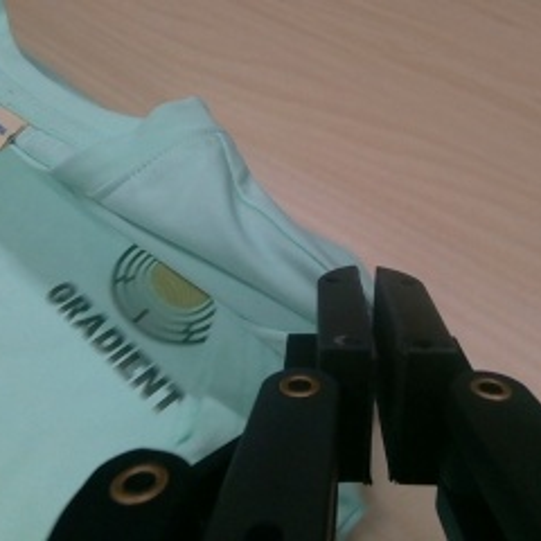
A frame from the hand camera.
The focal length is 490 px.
I'm wondering whether the logo @ <167, 307> is less wide than 5 cm. Return a boolean. True
Can you tell how far the logo @ <167, 307> is from the camera? 16.5 cm.
